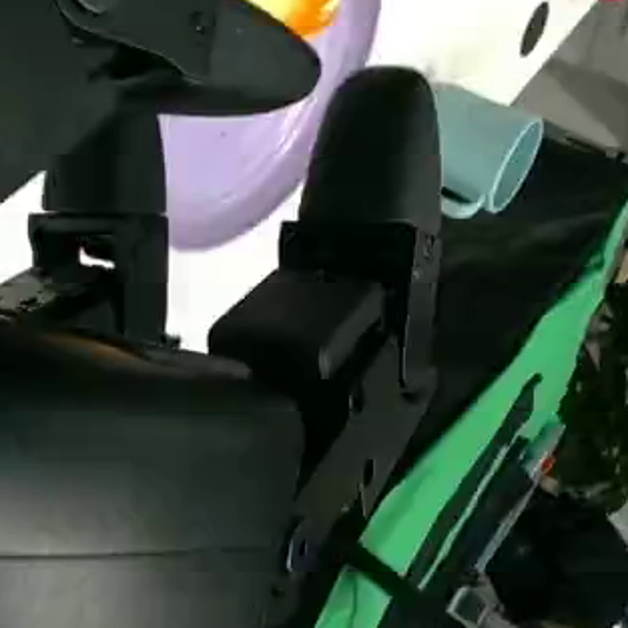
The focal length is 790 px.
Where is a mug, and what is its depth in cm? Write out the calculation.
Pixel: (488, 137)
Opposite edges: (487, 101), (495, 211)
Size in the image = √((495 - 487)² + (211 - 101)²) = 110 px
Real size ≈ 7.9 cm
Depth = focal length · real size / size in the image = 790 · 7.9 / 110 = 56.7 cm
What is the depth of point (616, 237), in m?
1.157
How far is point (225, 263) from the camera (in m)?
0.471
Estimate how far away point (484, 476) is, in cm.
115.7
